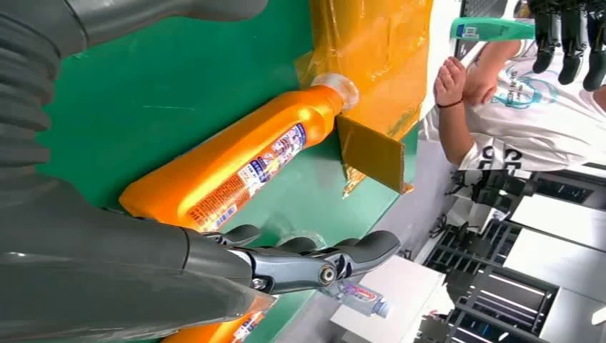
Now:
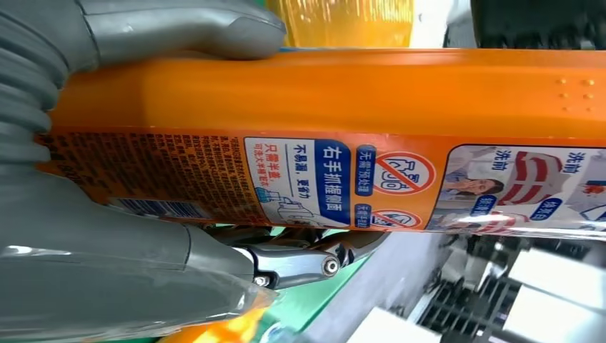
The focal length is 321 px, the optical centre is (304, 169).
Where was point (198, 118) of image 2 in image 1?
moved
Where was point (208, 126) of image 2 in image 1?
moved
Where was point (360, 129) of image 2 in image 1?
moved
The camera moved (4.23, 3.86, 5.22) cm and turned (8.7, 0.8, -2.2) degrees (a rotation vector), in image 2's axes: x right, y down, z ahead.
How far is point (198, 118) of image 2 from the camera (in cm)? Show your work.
Match in image 1: it moved, so can't triangulate
Estimated depth ≈ 10.0 cm
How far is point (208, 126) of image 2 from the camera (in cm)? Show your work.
Match in image 1: it moved, so can't triangulate
Estimated depth ≈ 10.1 cm
